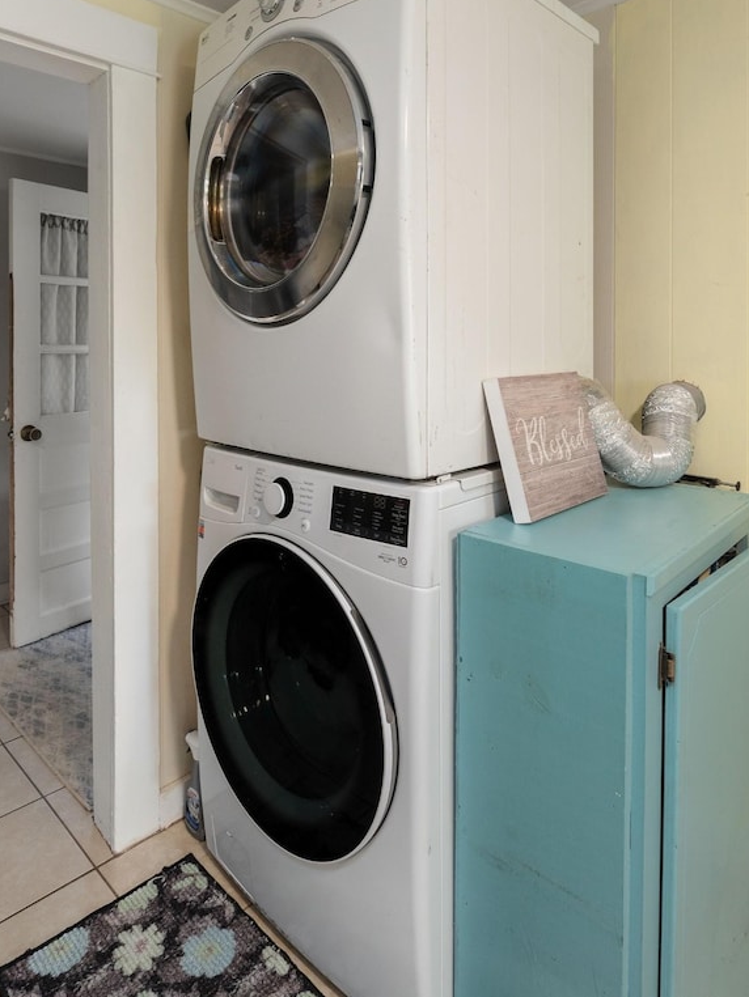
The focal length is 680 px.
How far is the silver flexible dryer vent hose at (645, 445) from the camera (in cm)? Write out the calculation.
Opposite edges: (587, 412), (705, 412)
Physical size ~ 25.9 cm
Size in pixels = 705 - 587 = 118 px
Depth = focal length * physical size / size in pixels = 680 * 25.9 / 118 = 149.3 cm
